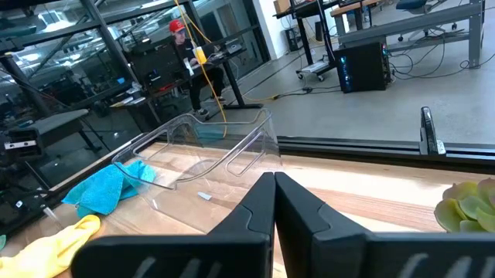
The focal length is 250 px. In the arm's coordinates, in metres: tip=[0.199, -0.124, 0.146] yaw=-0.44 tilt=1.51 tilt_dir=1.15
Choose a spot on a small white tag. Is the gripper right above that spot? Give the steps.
Small white tag: pixel (206, 197)
Spot straight below the gripper: below the picture
Gap right in the picture: about -0.144 m
Gap up in the picture: about 0.244 m
Picture right, in the arm's axes = (cos(yaw), sin(yaw)) = (cos(-0.44), sin(-0.44)) = (0.905, -0.426)
Picture up, in the arm's axes = (-sin(yaw), cos(yaw)) = (0.426, 0.905)
Move = gap right * picture right + gap up * picture up = -0.144 * (0.905, -0.426) + 0.244 * (0.426, 0.905) = (-0.026, 0.282) m
New position = tip + move = (0.199, -0.124) + (-0.026, 0.282) = (0.173, 0.158) m
Length of the move = sqrt((-0.026)^2 + 0.282^2) = 0.283 m
Lined up (within 0.02 m)? 0.283 >= 0.02, so no
